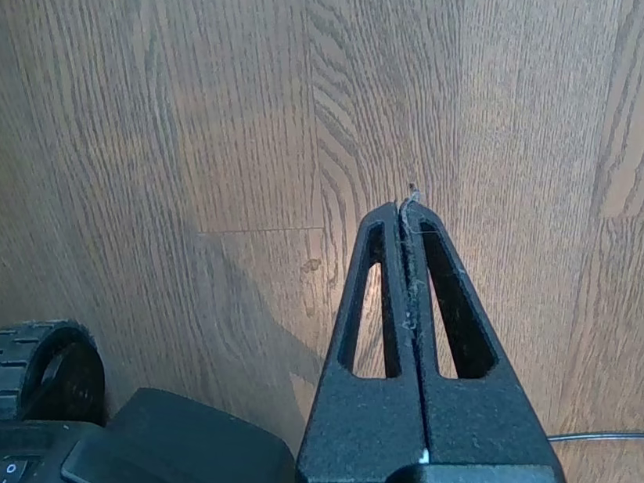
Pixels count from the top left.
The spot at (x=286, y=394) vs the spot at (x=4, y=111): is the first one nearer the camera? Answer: nope
